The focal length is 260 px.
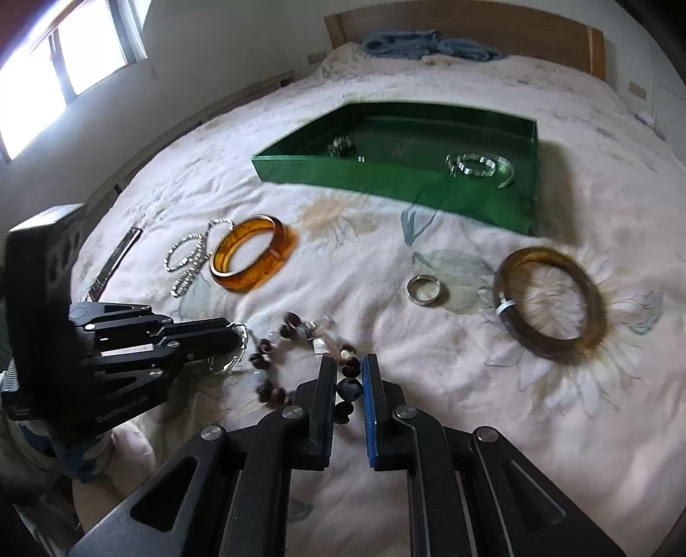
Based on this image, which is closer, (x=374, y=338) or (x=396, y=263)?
(x=374, y=338)

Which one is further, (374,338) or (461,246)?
(461,246)

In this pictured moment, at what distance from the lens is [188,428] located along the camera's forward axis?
0.13 meters

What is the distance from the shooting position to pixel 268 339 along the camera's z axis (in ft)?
0.50

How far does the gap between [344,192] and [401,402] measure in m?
0.19

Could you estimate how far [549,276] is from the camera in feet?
0.44

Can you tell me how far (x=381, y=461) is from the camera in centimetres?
6.4

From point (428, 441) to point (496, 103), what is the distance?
58.7 centimetres

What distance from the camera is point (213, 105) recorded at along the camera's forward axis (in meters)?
1.18

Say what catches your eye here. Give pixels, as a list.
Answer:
- brown bead bracelet (300, 360)

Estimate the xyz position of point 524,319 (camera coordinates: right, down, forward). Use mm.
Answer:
(93, 15, 118)

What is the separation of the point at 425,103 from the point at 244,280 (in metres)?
0.34

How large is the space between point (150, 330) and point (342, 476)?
0.15 meters

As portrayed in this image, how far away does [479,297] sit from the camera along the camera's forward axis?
13.8 cm

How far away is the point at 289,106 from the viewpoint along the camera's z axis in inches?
24.59

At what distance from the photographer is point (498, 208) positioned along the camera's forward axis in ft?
0.52

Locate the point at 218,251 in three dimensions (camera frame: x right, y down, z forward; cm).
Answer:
(-11.8, -3.7, 21.7)
